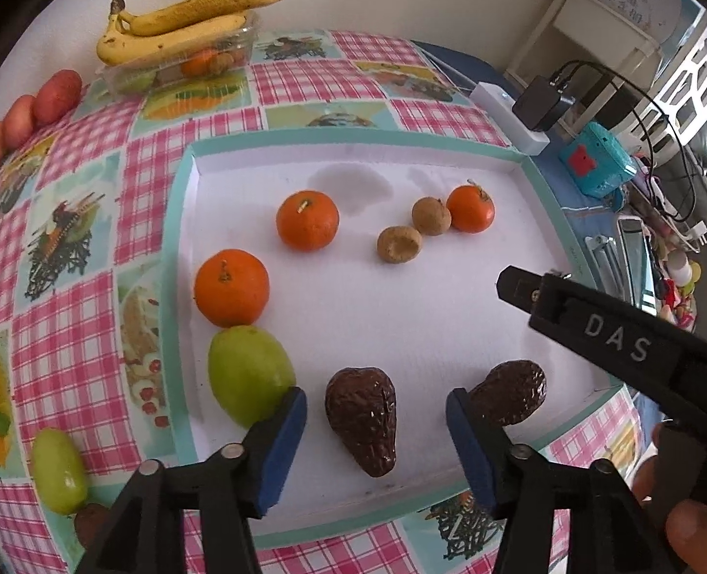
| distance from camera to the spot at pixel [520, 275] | 13 centimeters. |
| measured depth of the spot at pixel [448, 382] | 16 centimeters. |
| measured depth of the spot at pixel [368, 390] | 13 centimeters. |
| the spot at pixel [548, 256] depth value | 23 centimeters. |
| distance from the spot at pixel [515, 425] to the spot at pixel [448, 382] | 6 centimeters. |
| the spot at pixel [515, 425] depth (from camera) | 16 centimeters. |
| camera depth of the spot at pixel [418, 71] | 33 centimeters. |
